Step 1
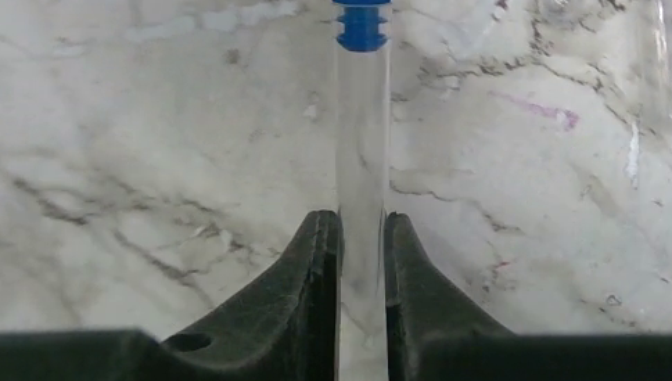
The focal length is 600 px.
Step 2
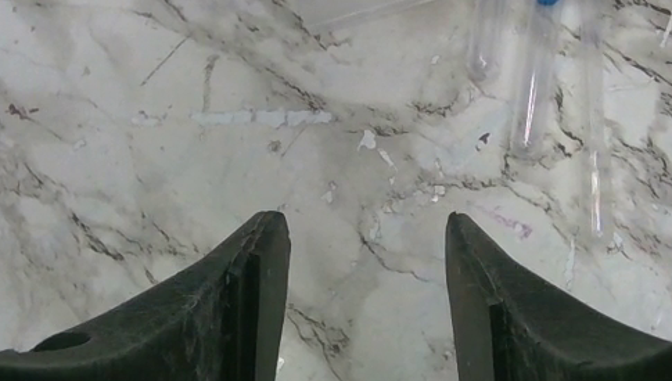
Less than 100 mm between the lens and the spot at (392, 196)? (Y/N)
N.
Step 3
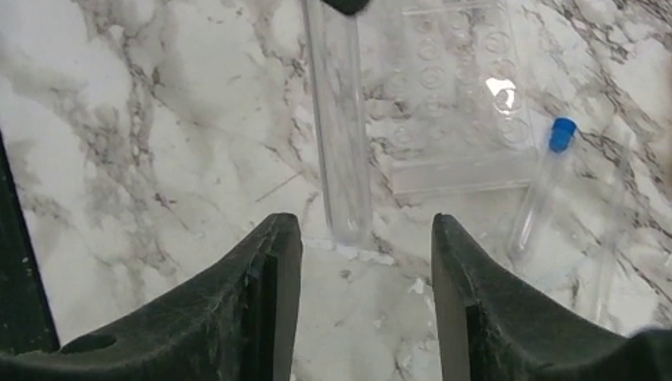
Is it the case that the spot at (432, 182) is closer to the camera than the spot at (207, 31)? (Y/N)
Y.
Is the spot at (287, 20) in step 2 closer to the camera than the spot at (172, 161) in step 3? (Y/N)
Y.
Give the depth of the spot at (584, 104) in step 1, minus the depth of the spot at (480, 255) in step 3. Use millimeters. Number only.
57
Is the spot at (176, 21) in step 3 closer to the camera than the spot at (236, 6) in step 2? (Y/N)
N.
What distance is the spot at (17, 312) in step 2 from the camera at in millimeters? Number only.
253
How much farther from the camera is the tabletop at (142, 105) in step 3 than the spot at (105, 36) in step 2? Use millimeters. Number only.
112
